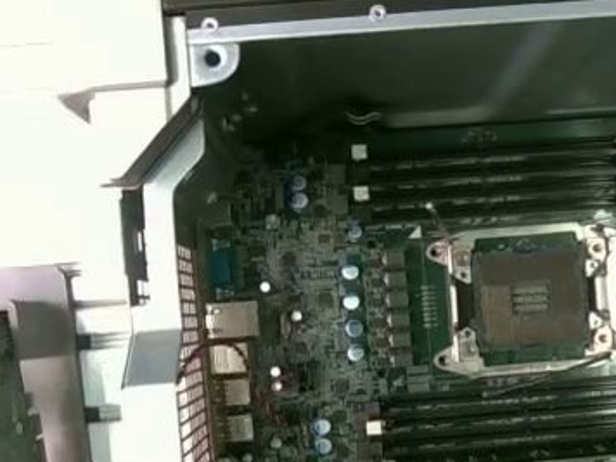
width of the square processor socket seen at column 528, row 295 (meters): 0.058
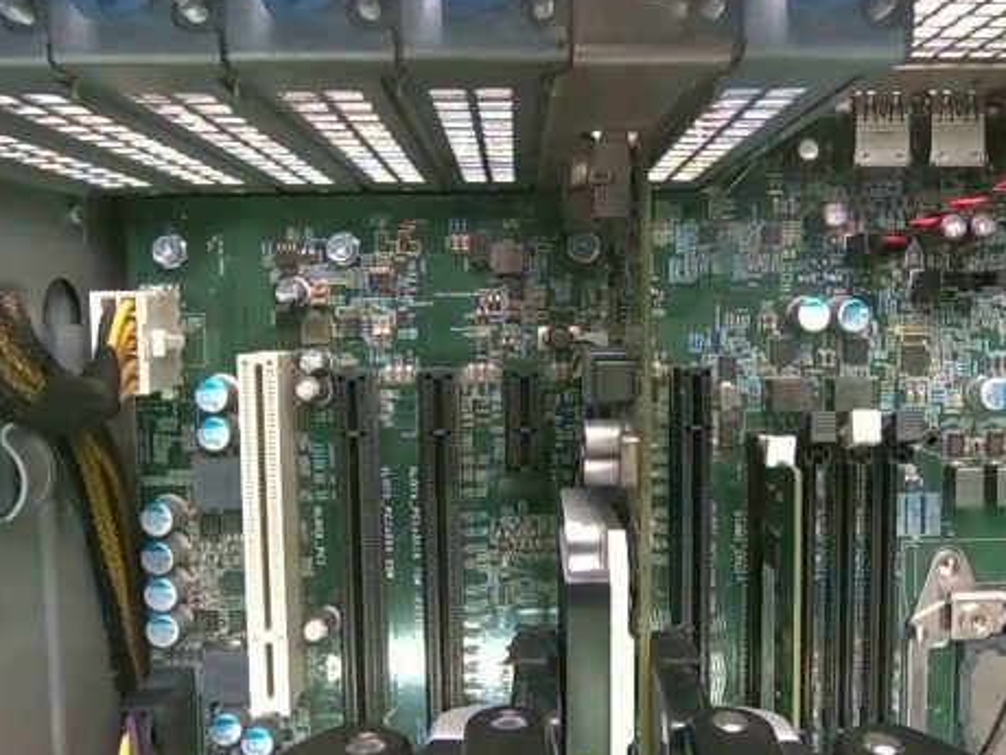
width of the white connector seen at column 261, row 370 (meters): 0.012
